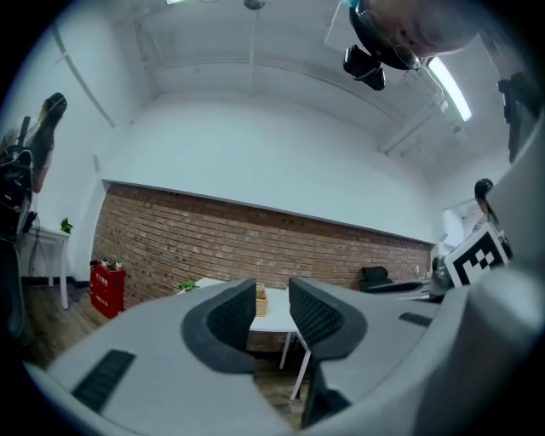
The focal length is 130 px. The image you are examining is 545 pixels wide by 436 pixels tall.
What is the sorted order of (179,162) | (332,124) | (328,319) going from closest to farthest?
(328,319) < (179,162) < (332,124)

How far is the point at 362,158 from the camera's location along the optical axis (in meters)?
1.394

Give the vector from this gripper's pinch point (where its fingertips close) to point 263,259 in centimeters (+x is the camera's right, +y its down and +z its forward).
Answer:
(-8.2, 29.9, 92.6)

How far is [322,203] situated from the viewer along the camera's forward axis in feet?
3.641

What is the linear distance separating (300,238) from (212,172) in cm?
96.1

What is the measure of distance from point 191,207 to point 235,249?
552 millimetres

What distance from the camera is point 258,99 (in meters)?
1.363

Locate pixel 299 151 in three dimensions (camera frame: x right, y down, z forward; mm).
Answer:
(275, -678, 1223)

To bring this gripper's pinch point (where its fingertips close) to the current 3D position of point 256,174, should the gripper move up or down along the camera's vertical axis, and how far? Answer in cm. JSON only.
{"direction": "up", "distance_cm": 41.5}

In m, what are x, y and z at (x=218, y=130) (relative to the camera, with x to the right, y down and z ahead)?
(-0.564, -0.901, 1.137)

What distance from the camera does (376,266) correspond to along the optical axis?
1192mm

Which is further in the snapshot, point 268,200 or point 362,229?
point 362,229

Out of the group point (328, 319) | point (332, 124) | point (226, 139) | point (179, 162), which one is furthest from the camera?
point (332, 124)

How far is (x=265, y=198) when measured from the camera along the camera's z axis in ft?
3.373

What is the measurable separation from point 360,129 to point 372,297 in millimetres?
2482

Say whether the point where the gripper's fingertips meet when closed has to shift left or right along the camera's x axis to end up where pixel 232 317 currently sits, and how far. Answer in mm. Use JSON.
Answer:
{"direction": "left", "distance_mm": 35}

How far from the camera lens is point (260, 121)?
4.107ft

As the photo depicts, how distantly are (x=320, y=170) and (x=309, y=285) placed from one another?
130.6cm

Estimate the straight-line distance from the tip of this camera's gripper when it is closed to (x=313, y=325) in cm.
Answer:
4.9

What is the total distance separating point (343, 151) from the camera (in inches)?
53.34

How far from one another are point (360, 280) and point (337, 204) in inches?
29.84

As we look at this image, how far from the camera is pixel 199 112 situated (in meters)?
1.172

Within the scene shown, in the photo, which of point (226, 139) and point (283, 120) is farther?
point (283, 120)

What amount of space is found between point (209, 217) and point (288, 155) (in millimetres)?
934

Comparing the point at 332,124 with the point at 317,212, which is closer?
the point at 317,212

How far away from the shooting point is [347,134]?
1.463 m

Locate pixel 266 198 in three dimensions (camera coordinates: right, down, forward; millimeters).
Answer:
(-45, -147, 1030)
